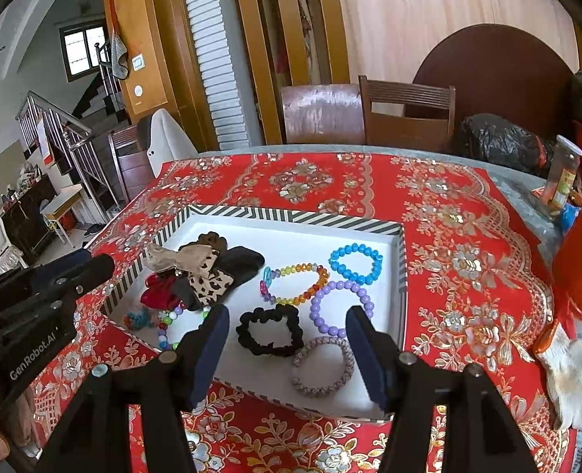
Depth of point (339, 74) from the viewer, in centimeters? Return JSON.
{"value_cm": 84.7}
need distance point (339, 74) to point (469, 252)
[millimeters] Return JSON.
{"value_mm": 907}
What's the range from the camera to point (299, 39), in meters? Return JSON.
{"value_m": 0.787}
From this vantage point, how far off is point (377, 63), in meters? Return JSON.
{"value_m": 0.859}
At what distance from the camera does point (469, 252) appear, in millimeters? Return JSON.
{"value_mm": 275}
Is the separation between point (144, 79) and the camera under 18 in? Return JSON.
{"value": false}
